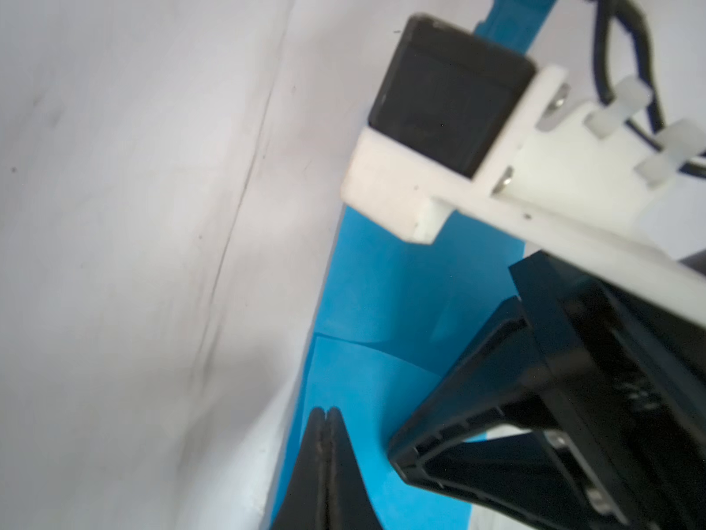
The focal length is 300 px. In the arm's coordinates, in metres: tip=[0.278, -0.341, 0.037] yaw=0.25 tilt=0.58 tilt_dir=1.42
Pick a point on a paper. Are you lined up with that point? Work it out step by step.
Paper: at (387, 284)
Going straight down, the gripper lands at: (305, 396)
Offset right in the picture ≈ 0.037 m
Offset up in the picture ≈ 0.042 m
Picture right, in the arm's axes = (cos(yaw), sin(yaw)) = (cos(0.25), sin(0.25)) = (0.969, 0.247)
Picture up, in the arm's axes = (-sin(yaw), cos(yaw)) = (-0.247, 0.969)
Move = offset right · picture right + offset up · picture up = 0.037 · (0.969, 0.247) + 0.042 · (-0.247, 0.969) = (0.025, 0.050) m
New position = tip + move = (0.278, -0.341) + (0.025, 0.050) = (0.303, -0.291) m
Length of the move = √(0.025² + 0.050²) = 0.056 m
Lined up (within 0.02 m)? 0.056 ≥ 0.02, so no
